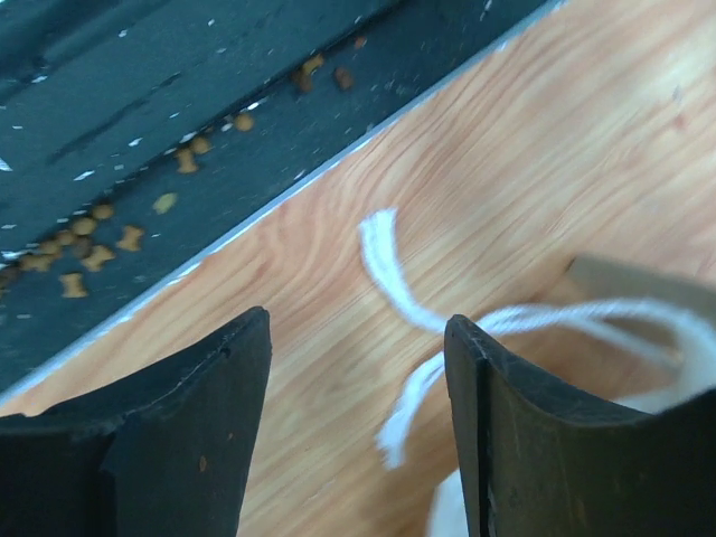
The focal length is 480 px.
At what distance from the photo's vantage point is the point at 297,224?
19.4cm

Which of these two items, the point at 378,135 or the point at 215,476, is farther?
the point at 378,135

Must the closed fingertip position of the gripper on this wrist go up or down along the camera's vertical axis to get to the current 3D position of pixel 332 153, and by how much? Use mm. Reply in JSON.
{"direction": "up", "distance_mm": 68}

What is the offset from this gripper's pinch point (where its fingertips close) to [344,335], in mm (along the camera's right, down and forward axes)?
(-5, 12, 61)

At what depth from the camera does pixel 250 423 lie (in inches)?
4.93

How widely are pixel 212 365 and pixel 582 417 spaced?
73 mm

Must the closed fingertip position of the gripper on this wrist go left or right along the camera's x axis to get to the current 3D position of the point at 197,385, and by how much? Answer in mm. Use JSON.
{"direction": "left", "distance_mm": 30}

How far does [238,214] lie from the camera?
0.201m

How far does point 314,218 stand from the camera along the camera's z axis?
0.642 feet

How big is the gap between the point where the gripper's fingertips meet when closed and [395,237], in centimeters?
6.8

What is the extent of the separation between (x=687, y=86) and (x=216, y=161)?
240mm

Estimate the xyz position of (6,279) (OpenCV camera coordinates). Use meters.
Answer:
(-0.129, 0.004, 0.180)

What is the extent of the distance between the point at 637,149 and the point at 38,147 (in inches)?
10.33

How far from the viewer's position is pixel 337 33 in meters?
0.183

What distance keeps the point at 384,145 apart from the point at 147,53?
0.092 meters

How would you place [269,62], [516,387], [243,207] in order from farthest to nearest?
[243,207], [269,62], [516,387]

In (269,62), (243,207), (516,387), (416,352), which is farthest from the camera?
(416,352)

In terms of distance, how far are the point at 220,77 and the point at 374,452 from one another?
0.175m

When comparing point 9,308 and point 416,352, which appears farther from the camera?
point 416,352

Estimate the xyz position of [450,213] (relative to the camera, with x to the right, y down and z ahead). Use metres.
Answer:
(0.042, -0.025, 0.214)

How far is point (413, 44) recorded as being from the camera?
213 mm

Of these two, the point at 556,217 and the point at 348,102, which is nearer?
the point at 348,102

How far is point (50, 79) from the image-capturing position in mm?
157

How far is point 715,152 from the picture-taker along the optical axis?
258 millimetres

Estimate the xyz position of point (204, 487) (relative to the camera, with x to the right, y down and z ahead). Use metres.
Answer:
(-0.029, 0.042, 0.092)

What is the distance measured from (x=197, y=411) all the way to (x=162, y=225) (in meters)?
0.124

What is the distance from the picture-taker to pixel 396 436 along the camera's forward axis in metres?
0.230
